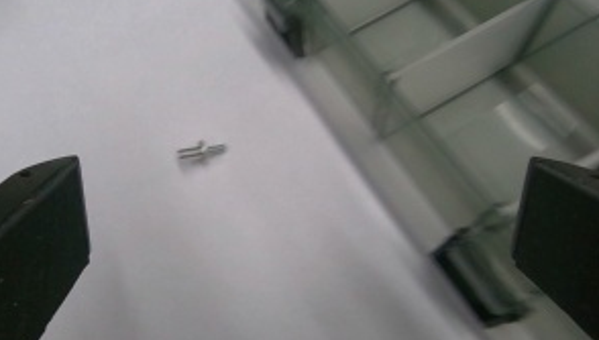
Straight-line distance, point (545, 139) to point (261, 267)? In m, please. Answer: 0.111 metres
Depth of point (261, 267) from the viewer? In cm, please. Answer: 15.6 centimetres
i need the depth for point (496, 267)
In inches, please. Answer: 4.7 inches
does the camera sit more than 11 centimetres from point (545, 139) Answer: Yep
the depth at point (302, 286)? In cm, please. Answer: 15.3 centimetres
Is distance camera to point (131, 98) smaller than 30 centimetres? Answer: Yep
